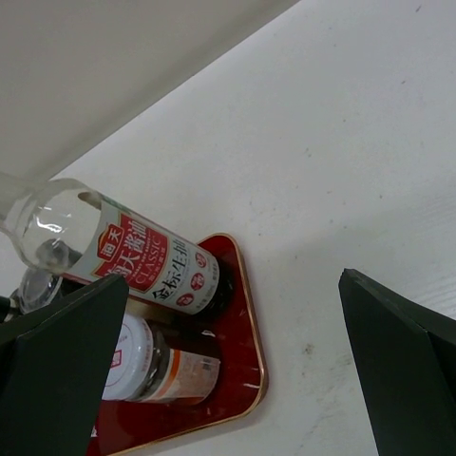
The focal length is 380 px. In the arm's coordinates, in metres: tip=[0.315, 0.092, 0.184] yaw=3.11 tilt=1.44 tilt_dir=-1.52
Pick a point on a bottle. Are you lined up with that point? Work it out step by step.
Bottle: pixel (68, 232)
Spot straight below the gripper: (369, 355)
Offset right in the image ≈ -0.120 m
Offset up in the image ≈ 0.060 m
Image right, in the arm's axes = (cos(yaw), sin(yaw)) = (cos(3.11), sin(3.11)) = (-1.000, 0.032)
Image up, in the arm's axes = (-sin(yaw), cos(yaw)) = (-0.032, -1.000)
Move = offset right · image right + offset up · image up = -0.120 · (-1.000, 0.032) + 0.060 · (-0.032, -1.000) = (0.118, -0.064) m
Target = tip + move = (0.315, 0.092) + (0.118, -0.064) = (0.433, 0.028) m
Length of the move = √(0.118² + (-0.064)²) = 0.134 m
Lined up (within 0.02 m)? 0.134 ≥ 0.02, so no
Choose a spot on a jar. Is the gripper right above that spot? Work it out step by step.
Jar: pixel (163, 365)
Spot straight below the gripper: (369, 355)
Offset right in the image ≈ -0.125 m
Offset up in the image ≈ -0.003 m
Image right, in the arm's axes = (cos(yaw), sin(yaw)) = (cos(3.11), sin(3.11)) = (-1.000, 0.032)
Image up, in the arm's axes = (-sin(yaw), cos(yaw)) = (-0.032, -1.000)
Move = offset right · image right + offset up · image up = -0.125 · (-1.000, 0.032) + (-0.003) · (-0.032, -1.000) = (0.125, -0.001) m
Target = tip + move = (0.315, 0.092) + (0.125, -0.001) = (0.440, 0.091) m
Length of the move = √(0.125² + (-0.001)²) = 0.125 m
Lined up (within 0.02 m)? 0.125 ≥ 0.02, so no
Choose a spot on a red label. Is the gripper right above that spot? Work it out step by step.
Red label: pixel (132, 249)
Spot straight below the gripper: (369, 355)
Offset right in the image ≈ -0.111 m
Offset up in the image ≈ 0.065 m
Image right, in the arm's axes = (cos(yaw), sin(yaw)) = (cos(3.11), sin(3.11)) = (-1.000, 0.032)
Image up, in the arm's axes = (-sin(yaw), cos(yaw)) = (-0.032, -1.000)
Move = offset right · image right + offset up · image up = -0.111 · (-1.000, 0.032) + 0.065 · (-0.032, -1.000) = (0.109, -0.069) m
Target = tip + move = (0.315, 0.092) + (0.109, -0.069) = (0.424, 0.023) m
Length of the move = √(0.109² + (-0.069)²) = 0.129 m
Lined up (within 0.02 m)? 0.129 ≥ 0.02, so no
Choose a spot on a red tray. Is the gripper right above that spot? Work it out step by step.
Red tray: pixel (127, 427)
Spot straight below the gripper: (369, 355)
Offset right in the image ≈ -0.241 m
Offset up in the image ≈ -0.035 m
Image right, in the arm's axes = (cos(yaw), sin(yaw)) = (cos(3.11), sin(3.11)) = (-1.000, 0.032)
Image up, in the arm's axes = (-sin(yaw), cos(yaw)) = (-0.032, -1.000)
Move = offset right · image right + offset up · image up = -0.241 · (-1.000, 0.032) + (-0.035) · (-0.032, -1.000) = (0.242, 0.027) m
Target = tip + move = (0.315, 0.092) + (0.242, 0.027) = (0.557, 0.119) m
Length of the move = √(0.242² + 0.027²) = 0.244 m
Lined up (within 0.02 m)? 0.244 ≥ 0.02, so no
